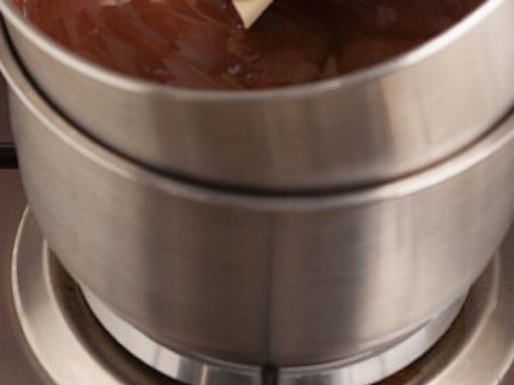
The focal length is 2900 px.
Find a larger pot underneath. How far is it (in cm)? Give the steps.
Position in the image: (272, 237)
Edge pixels: (41, 228), (503, 233)
Apparent span = √((503 - 41)² + (233 - 228)²) = 462 px
Real span ≈ 12.6 cm
Distance from the camera = focal length · real span / apparent span = 2900 · 12.6 / 462 = 79.1 cm
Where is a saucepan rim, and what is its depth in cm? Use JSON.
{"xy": [296, 90], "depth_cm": 73.5}
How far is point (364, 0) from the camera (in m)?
0.851
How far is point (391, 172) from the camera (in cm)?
76.7
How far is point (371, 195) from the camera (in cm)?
76.4
